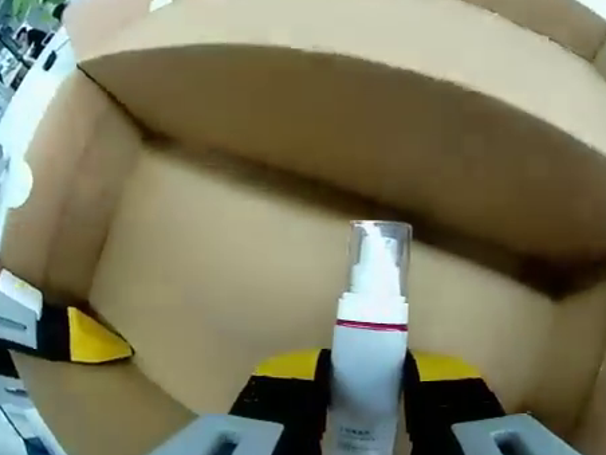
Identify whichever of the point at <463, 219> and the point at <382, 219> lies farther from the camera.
point at <382, 219>
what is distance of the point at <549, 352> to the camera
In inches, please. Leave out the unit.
3.7
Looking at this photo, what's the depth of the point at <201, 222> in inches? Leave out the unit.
6.4
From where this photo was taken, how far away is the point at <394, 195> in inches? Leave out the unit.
4.7
